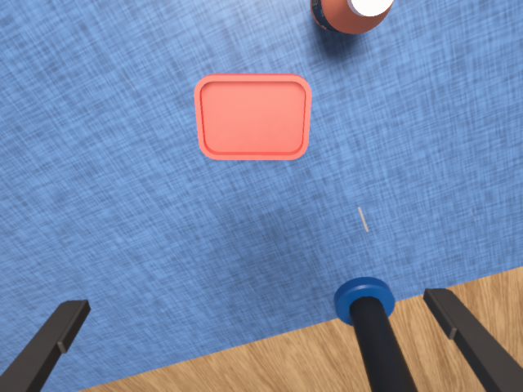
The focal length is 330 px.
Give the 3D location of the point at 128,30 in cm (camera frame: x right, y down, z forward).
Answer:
(-13.8, -17.2, 33.9)

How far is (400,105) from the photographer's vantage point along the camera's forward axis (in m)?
0.37

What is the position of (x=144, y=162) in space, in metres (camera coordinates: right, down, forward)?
(-0.147, -0.042, 0.408)

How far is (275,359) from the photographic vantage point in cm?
156.7

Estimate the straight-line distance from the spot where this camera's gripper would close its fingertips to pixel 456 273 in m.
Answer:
0.50

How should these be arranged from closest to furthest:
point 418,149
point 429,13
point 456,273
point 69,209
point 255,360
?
point 429,13 → point 418,149 → point 69,209 → point 456,273 → point 255,360

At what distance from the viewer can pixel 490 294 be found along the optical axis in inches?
53.19

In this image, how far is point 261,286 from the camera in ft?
1.65

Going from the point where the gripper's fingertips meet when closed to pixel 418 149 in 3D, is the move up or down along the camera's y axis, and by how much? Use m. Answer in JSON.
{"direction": "up", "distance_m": 0.086}

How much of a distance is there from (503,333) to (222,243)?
5.281 ft

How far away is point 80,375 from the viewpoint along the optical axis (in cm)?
61.6

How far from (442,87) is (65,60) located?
0.41 m

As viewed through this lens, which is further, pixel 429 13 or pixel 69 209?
pixel 69 209

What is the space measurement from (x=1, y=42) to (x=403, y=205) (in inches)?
19.84

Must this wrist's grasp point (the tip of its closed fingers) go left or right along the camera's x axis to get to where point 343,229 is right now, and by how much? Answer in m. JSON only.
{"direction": "right", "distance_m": 0.115}

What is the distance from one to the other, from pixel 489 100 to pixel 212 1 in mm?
319

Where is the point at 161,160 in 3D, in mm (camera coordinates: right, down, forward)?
(-124, -44, 407)

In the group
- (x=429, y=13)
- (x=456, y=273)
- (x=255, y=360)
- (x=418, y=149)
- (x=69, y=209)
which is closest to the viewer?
(x=429, y=13)

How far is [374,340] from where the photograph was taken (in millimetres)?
417

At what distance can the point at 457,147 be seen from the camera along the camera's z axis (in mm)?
394

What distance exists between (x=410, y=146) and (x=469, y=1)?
0.15m

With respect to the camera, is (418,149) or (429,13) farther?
(418,149)

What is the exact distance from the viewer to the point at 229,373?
1.62 metres

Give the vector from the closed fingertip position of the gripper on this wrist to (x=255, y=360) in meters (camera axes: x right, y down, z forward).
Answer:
(-0.029, 0.762, 1.476)

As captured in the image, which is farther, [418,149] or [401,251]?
[401,251]

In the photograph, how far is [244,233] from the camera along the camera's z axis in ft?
1.50

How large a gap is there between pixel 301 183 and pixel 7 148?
0.37 m
